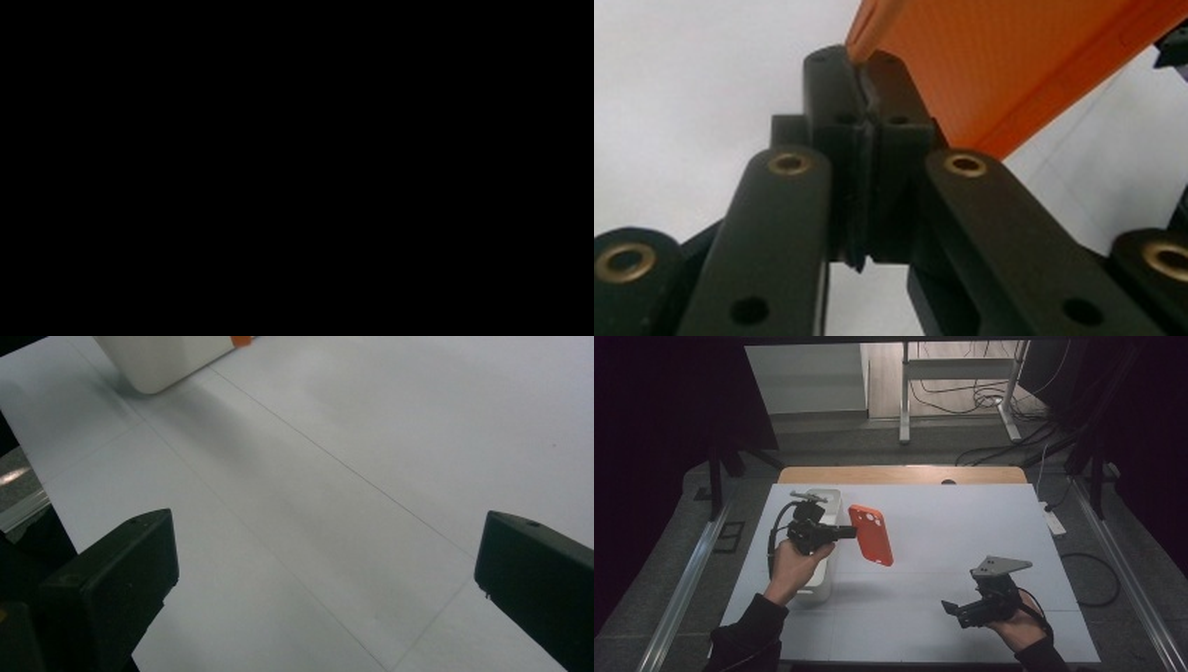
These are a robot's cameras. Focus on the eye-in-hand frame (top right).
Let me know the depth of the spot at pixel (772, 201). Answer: about 7.0 centimeters
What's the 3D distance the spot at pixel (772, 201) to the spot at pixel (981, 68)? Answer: about 10.7 centimeters
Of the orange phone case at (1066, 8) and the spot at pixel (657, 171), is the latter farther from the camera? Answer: yes
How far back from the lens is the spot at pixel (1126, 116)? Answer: about 47.5 centimeters
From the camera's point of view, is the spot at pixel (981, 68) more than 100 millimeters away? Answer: yes
